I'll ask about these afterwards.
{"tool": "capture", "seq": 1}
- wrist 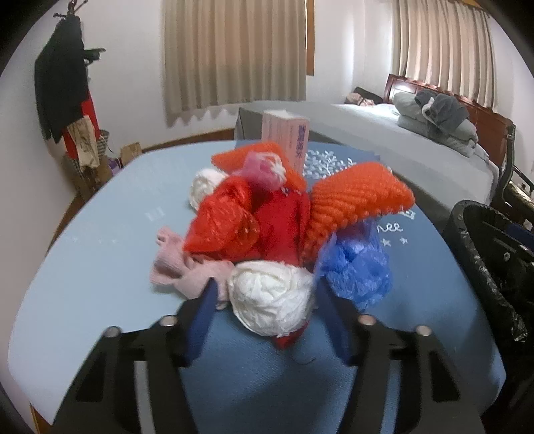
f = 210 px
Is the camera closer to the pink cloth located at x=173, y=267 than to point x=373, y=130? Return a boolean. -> True
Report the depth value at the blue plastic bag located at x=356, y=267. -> 12.7 cm.
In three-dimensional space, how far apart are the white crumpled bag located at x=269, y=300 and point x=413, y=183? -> 59.6 cm.
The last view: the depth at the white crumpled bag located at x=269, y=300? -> 10.7 cm.
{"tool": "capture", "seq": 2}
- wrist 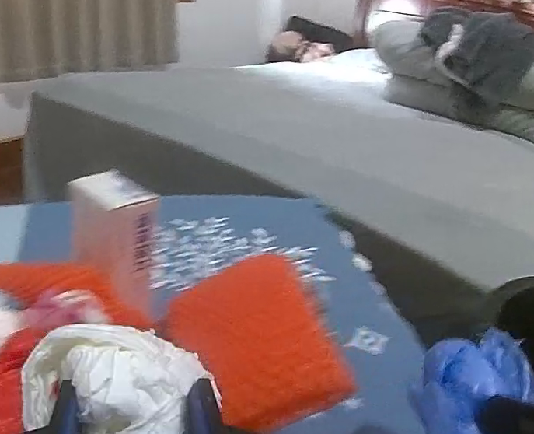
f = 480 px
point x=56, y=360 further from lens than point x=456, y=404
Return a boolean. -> False
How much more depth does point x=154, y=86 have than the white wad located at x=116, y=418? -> 137.5 cm.
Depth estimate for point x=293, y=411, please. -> 19.4 cm.
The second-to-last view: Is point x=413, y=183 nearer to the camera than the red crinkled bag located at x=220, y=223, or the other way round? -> The red crinkled bag located at x=220, y=223.
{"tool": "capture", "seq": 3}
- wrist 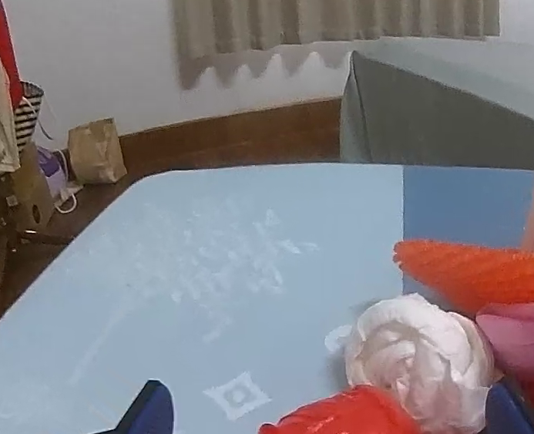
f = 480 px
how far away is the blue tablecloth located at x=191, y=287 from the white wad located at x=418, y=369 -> 17.1 cm.
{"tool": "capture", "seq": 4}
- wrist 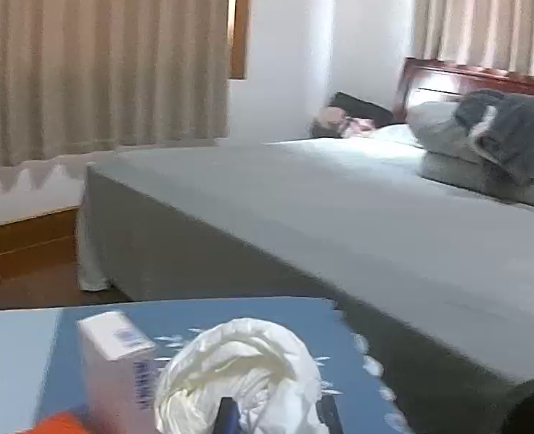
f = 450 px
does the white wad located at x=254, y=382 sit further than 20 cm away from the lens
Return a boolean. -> False
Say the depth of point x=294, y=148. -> 201.4 cm.
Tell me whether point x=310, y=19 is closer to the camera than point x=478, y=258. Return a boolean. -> False
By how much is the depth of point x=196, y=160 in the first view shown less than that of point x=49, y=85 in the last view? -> 143.9 cm.
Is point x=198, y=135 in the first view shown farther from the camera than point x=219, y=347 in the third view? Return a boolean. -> True
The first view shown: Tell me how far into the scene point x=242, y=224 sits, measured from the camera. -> 14.8 cm.
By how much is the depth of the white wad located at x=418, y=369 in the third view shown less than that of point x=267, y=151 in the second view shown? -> 75.7 cm.
